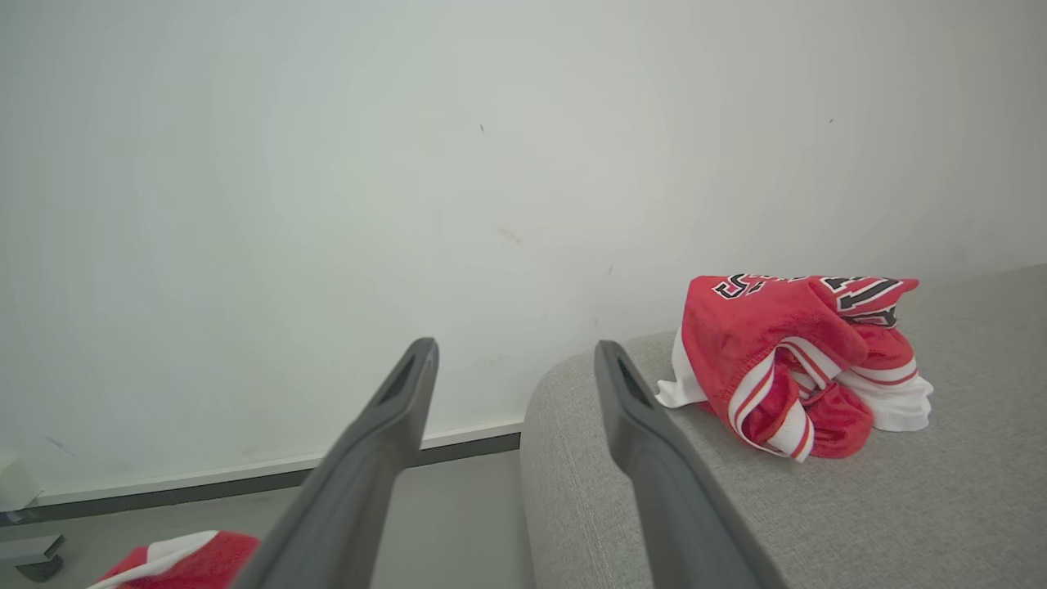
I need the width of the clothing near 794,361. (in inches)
I'd say 4.3 in.
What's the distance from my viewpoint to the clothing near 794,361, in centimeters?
25.8 cm, roughly.
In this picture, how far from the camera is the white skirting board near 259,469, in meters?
Roughly 0.761 m from the viewpoint.
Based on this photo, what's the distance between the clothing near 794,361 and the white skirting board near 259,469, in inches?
~34.9 in
